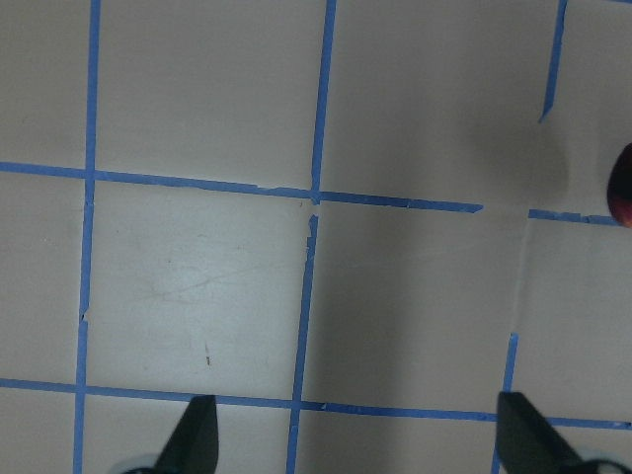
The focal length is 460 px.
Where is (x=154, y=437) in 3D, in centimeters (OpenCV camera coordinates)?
(-18.6, 22.6, 51.8)

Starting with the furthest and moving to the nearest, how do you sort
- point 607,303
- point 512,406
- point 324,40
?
point 607,303 > point 324,40 > point 512,406

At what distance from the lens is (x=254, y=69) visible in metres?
0.478

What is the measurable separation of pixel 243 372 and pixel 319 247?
0.542 feet

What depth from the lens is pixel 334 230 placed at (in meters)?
0.500

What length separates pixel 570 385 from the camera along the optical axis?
1.739ft

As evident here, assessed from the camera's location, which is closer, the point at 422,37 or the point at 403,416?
the point at 422,37

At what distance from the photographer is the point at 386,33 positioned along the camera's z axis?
0.479 meters

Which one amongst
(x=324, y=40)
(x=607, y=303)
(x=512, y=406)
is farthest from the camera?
(x=607, y=303)

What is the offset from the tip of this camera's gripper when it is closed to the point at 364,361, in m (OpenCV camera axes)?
(0.040, 0.082, 0.357)

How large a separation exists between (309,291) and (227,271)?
0.304 feet

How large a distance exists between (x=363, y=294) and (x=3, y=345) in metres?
0.399

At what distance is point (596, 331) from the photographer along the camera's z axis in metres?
0.524

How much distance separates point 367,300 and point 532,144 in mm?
247

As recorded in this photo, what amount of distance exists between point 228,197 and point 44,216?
19.6 centimetres

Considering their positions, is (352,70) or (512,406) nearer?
(512,406)

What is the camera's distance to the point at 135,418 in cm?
51.5

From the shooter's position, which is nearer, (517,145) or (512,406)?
(512,406)

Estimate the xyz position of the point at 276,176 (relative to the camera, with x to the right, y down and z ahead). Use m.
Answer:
(-0.045, -0.067, 0.491)

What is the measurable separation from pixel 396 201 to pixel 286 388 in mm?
242

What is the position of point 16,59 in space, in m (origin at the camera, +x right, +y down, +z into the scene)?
(-0.310, -0.184, 0.467)

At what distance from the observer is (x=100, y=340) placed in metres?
0.504

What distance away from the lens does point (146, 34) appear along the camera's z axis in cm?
46.9

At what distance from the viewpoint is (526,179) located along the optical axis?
0.501m

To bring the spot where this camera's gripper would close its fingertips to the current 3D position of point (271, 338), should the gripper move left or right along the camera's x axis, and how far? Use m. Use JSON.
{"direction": "left", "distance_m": 0.065}

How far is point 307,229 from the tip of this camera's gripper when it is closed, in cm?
34.6

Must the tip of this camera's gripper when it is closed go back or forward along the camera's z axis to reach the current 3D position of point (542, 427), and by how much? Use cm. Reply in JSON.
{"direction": "back", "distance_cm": 4.0}
